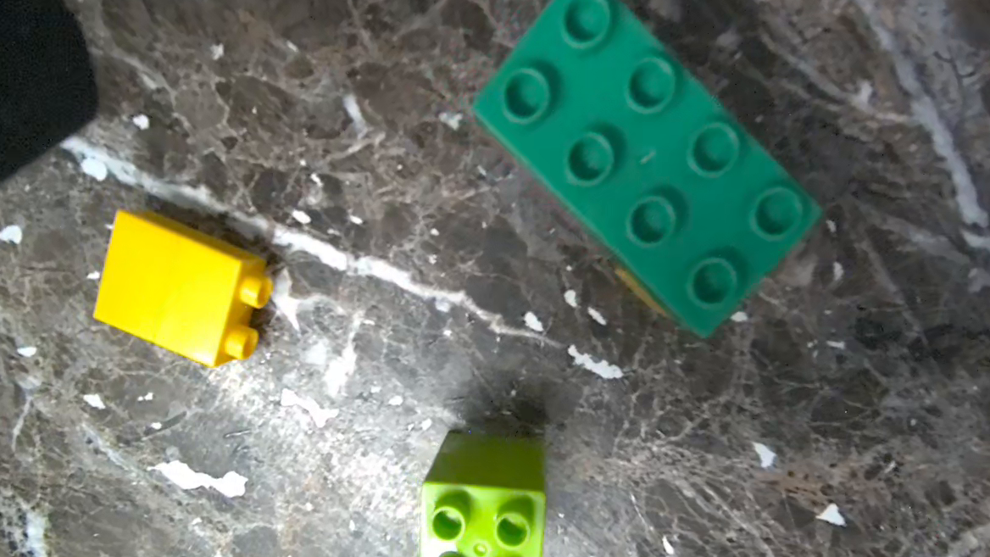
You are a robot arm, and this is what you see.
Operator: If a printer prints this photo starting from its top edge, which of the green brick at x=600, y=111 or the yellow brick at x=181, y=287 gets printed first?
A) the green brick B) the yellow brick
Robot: A)
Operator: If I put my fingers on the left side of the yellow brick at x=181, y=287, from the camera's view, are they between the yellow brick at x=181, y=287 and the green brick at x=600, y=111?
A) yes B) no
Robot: B)
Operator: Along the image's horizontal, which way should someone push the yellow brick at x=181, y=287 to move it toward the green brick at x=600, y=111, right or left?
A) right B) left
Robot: A)
